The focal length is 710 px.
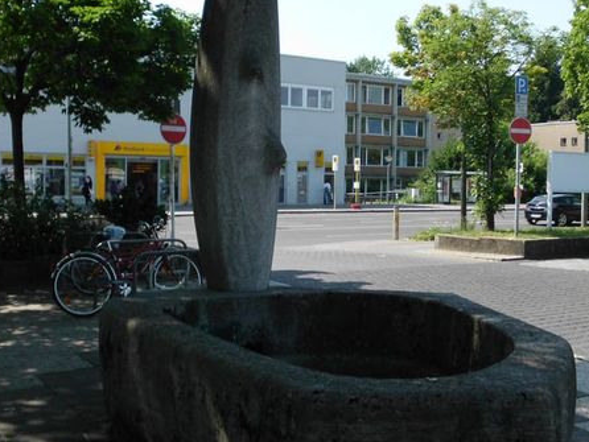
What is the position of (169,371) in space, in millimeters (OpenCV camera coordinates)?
(-593, 714, 3397)

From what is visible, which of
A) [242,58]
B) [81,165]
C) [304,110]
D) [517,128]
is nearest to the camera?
[242,58]

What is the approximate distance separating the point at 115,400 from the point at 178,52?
8.51 m

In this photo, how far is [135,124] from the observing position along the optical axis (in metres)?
39.5

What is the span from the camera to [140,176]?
132 ft

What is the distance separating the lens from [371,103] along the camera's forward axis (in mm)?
59006

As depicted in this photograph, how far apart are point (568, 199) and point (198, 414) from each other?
1330 inches

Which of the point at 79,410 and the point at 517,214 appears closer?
the point at 79,410

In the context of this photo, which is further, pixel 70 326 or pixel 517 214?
pixel 517 214

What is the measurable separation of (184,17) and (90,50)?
8.74ft

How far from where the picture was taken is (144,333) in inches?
147

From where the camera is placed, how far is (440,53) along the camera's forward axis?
18417mm

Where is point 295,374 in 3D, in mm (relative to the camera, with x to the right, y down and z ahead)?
(3, 601, 2806)

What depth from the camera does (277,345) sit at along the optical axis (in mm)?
4711

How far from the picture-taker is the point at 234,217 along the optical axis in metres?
4.86

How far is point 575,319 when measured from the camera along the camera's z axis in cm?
865

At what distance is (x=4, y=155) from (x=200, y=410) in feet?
117

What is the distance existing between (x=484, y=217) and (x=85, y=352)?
1549 cm

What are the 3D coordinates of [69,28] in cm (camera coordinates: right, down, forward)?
(-339, -291, 1052)

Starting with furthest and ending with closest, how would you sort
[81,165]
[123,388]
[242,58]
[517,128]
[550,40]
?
1. [81,165]
2. [550,40]
3. [517,128]
4. [242,58]
5. [123,388]

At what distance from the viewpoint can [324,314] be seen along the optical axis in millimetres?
4785

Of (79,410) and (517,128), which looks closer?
(79,410)

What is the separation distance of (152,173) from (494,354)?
38.1 metres
